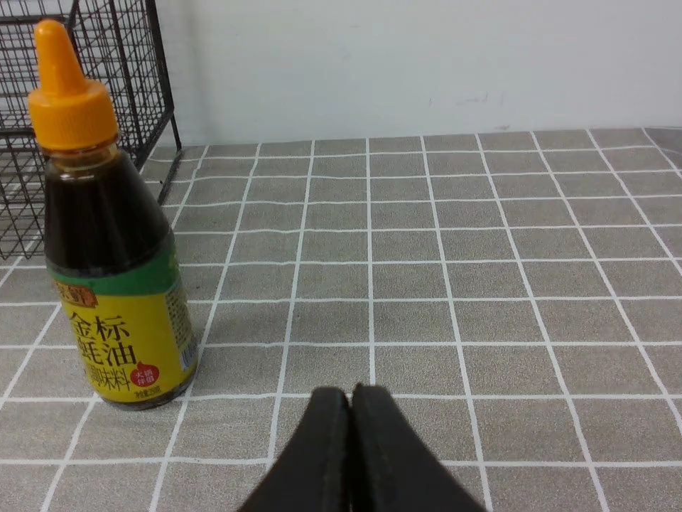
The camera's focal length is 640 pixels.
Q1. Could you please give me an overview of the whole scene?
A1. A dark bottle with an orange nozzle cap and a yellow and green label with Chinese text stands on the left of a grey, white-lined surface. A black wire mesh structure is behind it, and a pale wall runs across the back. The dark tips of a gripper show at the bottom centre.

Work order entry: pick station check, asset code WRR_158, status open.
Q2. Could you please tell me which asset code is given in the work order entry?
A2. The asset code given is WRR_158.

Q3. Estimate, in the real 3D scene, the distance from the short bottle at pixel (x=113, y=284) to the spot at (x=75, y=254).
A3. 20 mm

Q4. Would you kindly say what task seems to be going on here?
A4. The gripper may be about to reach for an item, but it isn't holding anything and the exact task isn't clear.

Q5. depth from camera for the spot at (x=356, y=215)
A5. 480 mm

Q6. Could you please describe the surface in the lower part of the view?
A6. It is a flat grey surface marked with a grid of white lines.

